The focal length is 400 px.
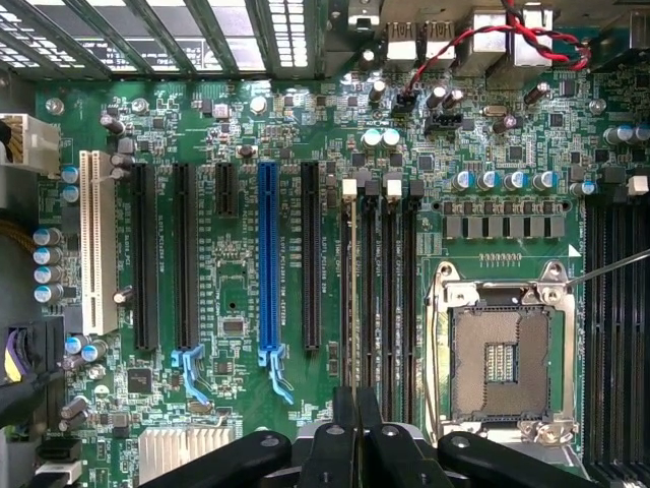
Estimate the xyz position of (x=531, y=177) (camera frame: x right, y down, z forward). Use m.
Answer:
(0.106, -0.036, 0.203)

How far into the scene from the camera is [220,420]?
20.2cm

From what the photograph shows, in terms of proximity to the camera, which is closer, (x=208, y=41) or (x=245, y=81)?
(x=208, y=41)

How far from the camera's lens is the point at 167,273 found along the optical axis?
20.1 cm

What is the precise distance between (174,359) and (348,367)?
85 millimetres

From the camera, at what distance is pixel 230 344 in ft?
0.664

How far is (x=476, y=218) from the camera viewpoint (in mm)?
198

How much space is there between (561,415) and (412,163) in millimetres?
151

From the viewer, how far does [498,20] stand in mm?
173

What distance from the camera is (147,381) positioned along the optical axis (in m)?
0.201

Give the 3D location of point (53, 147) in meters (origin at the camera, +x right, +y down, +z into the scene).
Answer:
(-0.131, -0.049, 0.192)

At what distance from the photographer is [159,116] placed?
7.84 inches

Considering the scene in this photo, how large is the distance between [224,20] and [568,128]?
0.593ft

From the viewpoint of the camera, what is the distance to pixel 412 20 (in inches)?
7.13

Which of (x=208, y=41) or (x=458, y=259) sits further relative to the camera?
(x=458, y=259)

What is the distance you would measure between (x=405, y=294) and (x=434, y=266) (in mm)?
20

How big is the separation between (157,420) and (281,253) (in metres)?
0.106

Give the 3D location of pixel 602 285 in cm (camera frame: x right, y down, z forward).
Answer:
(14.3, 1.9, 20.3)

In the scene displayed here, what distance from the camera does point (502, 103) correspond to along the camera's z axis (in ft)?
0.664

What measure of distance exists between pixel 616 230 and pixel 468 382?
4.24 inches

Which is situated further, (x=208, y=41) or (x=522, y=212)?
(x=522, y=212)
